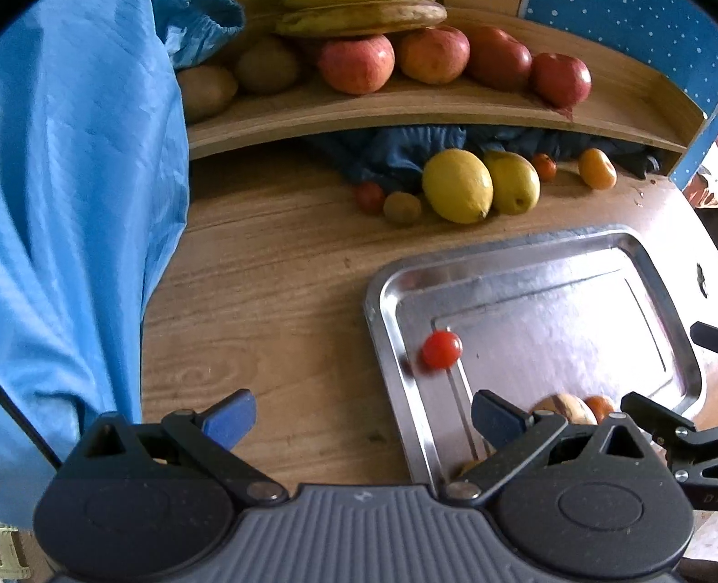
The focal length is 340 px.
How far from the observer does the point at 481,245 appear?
0.805ft

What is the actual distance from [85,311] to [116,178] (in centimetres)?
8.5

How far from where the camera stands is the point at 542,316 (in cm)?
23.3

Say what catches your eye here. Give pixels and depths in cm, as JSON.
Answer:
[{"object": "tray", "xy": [634, 250], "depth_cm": 26.1}, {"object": "tomato", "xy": [441, 349], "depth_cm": 20.2}]

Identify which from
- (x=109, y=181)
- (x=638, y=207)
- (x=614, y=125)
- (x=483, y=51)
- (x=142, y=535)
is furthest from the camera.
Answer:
(x=638, y=207)

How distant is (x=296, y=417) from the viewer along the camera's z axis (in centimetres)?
19.9

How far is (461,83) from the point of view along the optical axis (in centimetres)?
27.4

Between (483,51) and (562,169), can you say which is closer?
(483,51)

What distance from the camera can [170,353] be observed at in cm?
21.7

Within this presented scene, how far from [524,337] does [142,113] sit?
309mm

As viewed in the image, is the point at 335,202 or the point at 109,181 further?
the point at 335,202

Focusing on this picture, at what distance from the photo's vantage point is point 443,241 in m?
0.266

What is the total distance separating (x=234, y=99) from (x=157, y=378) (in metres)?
0.245

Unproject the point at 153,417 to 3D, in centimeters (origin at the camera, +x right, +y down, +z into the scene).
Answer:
(-14.6, 8.7, 19.4)

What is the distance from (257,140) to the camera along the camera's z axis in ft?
0.788

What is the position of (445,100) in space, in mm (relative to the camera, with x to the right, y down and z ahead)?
(75, -171, 258)

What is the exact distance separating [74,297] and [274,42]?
0.817ft

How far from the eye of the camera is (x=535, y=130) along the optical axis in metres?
0.289
